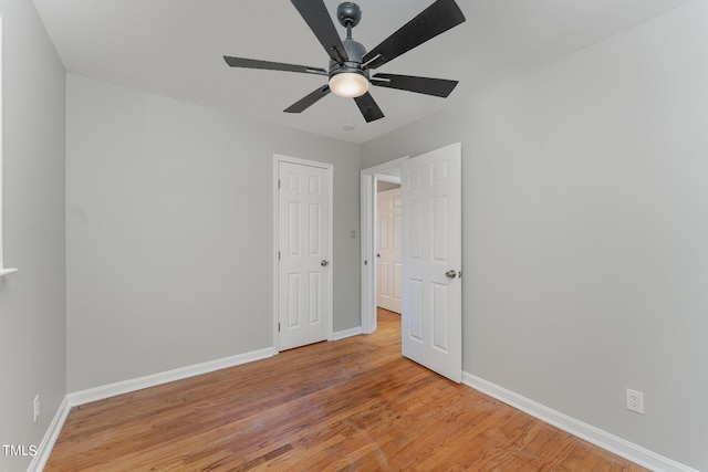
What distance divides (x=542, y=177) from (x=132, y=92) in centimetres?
336

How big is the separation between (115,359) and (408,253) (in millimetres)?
2755

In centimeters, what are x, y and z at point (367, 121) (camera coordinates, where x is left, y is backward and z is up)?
(-9, -197, 76)

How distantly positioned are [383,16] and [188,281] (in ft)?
8.61

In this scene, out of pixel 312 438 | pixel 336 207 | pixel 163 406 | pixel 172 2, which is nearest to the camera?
pixel 172 2

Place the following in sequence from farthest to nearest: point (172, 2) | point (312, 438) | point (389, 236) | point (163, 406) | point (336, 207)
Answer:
point (389, 236) > point (336, 207) > point (163, 406) > point (312, 438) > point (172, 2)

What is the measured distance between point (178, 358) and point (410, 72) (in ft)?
10.3

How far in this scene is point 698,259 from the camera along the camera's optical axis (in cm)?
155

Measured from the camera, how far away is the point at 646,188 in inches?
67.3

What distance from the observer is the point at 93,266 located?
2355mm

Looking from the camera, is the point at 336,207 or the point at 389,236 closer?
the point at 336,207

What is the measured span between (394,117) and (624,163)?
1937 millimetres

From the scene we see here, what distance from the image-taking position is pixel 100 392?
236 centimetres

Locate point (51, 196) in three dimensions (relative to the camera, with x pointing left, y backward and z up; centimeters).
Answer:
(198, -194, 26)

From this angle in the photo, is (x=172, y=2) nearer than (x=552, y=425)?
Yes

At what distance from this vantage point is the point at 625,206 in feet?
5.85

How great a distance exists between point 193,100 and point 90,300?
6.21ft

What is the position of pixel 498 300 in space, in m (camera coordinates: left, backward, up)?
(-1.18, -2.43, -0.52)

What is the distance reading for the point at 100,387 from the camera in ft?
7.76

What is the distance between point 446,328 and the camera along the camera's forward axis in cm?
273

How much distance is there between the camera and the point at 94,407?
2.25 meters

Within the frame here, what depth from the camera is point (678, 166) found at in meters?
1.61

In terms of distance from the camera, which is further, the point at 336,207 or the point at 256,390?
the point at 336,207
